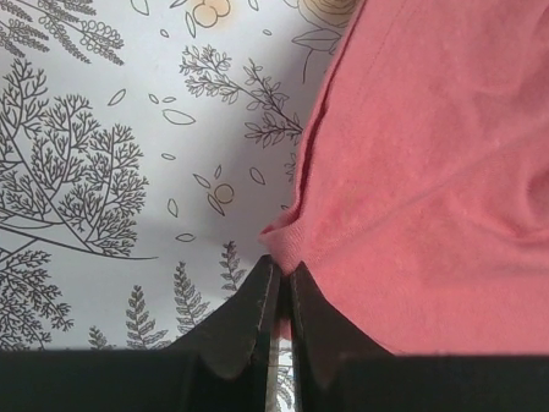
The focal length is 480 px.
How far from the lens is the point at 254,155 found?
0.180 metres

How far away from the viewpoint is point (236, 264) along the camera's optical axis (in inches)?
7.33

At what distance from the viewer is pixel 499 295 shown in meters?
0.241

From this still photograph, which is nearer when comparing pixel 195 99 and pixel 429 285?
pixel 195 99

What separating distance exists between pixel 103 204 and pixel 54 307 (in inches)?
1.56

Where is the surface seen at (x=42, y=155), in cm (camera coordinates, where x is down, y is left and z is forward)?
(-1.6, 7.4, 15.5)

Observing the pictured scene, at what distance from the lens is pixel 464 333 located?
23.7 cm

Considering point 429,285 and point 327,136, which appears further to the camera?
point 429,285

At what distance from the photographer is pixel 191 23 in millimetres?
163

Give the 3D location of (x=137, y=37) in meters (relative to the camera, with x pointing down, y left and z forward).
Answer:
(-0.055, 0.045, 0.158)

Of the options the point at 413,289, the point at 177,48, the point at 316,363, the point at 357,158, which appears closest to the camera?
the point at 316,363

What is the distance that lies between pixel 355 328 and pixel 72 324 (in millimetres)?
118

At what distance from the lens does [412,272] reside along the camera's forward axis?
220mm

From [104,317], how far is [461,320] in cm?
16.8

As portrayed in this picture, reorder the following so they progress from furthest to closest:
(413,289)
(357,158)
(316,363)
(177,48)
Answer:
(413,289) > (357,158) > (177,48) > (316,363)

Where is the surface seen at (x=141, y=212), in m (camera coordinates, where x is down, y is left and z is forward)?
(0.002, 0.047, 0.170)

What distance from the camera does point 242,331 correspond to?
89 mm

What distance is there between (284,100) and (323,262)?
0.068m

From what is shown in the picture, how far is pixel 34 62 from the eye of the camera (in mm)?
149

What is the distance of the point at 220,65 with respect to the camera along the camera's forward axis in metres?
0.169

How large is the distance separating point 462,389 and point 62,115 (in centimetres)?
15.3

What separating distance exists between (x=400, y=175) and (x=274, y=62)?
2.81 inches
